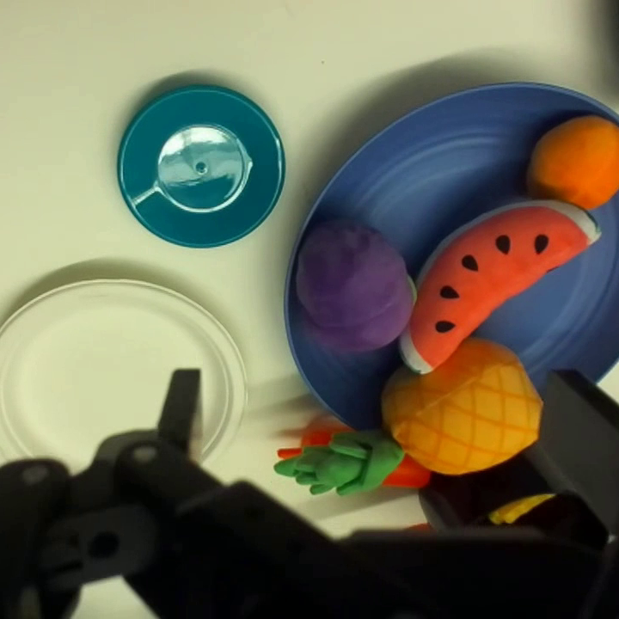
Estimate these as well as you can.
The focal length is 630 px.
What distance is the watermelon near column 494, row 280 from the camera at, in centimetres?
38.3 centimetres
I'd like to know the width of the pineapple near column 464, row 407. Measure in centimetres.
9.5 centimetres
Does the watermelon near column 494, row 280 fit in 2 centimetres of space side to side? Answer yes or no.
no
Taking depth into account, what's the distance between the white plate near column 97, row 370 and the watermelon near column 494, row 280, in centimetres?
26.6 centimetres
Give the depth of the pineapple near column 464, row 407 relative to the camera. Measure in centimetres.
40.1 centimetres
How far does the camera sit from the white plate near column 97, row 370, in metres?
0.437 metres
